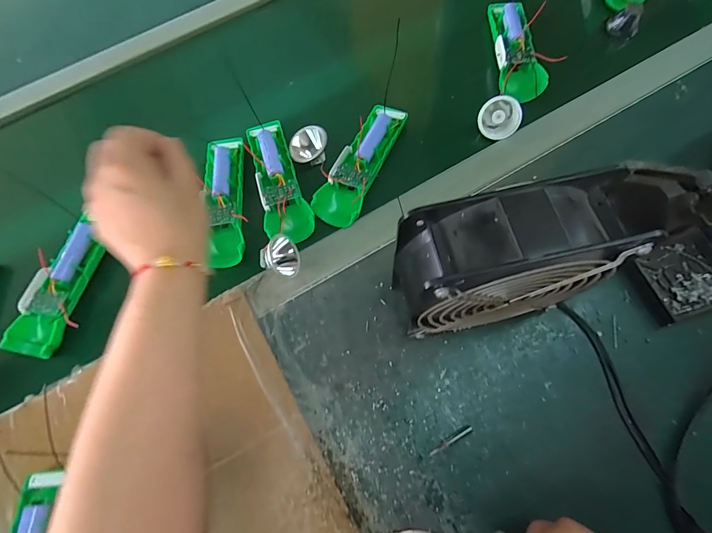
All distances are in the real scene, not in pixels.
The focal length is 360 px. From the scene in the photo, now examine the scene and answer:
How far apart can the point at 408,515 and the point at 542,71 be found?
0.446 meters

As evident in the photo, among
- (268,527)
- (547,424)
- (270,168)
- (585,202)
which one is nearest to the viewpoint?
(585,202)

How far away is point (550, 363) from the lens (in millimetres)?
327

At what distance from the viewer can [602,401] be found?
312mm

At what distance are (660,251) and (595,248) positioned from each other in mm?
183

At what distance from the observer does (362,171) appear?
38.3cm

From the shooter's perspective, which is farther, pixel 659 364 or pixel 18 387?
pixel 18 387

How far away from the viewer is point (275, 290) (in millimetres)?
361

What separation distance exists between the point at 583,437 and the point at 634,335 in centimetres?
10.3

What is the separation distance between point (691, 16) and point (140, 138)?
22.55 inches

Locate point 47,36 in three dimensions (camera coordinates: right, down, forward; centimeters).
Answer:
(-45.4, -33.7, 53.3)

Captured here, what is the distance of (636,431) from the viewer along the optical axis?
0.983ft

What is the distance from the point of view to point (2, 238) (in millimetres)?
738

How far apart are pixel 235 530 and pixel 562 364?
0.305 metres

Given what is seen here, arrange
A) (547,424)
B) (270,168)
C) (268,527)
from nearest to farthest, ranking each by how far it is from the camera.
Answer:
(268,527)
(547,424)
(270,168)

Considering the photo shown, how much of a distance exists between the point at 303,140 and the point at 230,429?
0.296m

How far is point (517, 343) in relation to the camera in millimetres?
335

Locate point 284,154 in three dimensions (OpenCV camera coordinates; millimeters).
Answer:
(-81, -125, 408)

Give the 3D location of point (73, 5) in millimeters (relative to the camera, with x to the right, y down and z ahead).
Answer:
(-445, -409, 573)

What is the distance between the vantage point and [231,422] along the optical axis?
0.310 m

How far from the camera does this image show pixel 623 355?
322 mm

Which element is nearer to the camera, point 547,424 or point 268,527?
point 268,527
